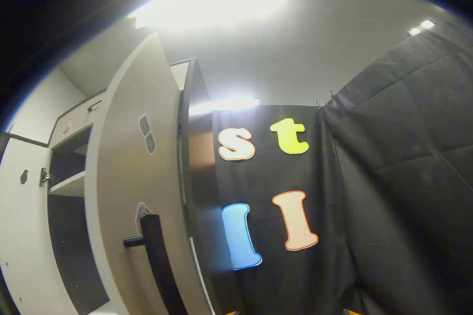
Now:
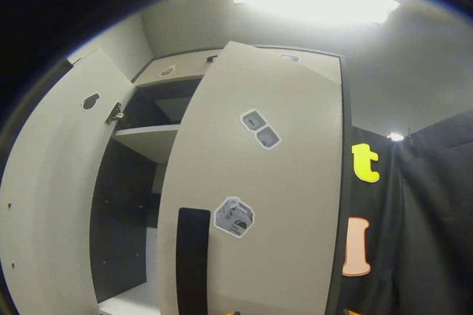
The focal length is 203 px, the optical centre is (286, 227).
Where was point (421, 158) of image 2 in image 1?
[346, 116]
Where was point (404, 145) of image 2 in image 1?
[329, 109]
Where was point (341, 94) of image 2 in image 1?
[180, 97]
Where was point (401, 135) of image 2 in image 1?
[324, 100]
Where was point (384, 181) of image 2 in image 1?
[316, 149]
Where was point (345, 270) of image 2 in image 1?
[290, 246]
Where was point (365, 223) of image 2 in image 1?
[300, 194]
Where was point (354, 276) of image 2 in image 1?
[302, 249]
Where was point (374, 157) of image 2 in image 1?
[300, 128]
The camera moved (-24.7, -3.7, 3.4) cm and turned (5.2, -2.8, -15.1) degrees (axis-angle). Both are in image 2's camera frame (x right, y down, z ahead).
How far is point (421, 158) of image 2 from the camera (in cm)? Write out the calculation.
In image 1: (346, 116)
Lens distortion: too large to triangulate
Depth ≈ 90.3 cm
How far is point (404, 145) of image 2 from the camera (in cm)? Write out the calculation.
In image 1: (329, 109)
Lens distortion: too large to triangulate
Depth ≈ 104.1 cm
